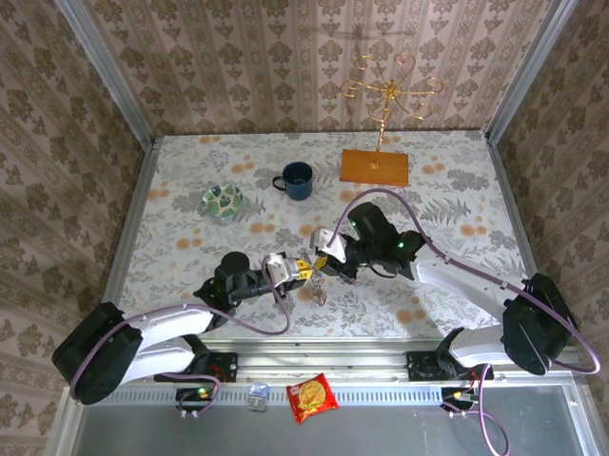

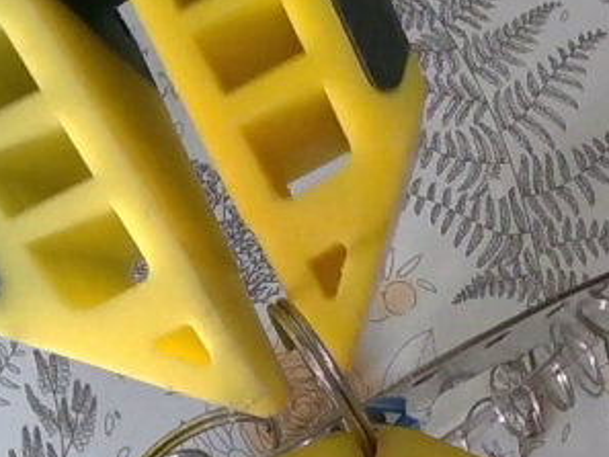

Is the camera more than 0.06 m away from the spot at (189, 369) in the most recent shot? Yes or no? yes
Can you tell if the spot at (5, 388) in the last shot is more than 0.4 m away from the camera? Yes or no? no
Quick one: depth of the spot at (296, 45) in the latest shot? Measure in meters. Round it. Maybe 0.09 m.
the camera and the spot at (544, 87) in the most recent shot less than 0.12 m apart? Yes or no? no
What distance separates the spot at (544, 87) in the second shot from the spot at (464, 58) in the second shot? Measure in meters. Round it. ~0.03 m
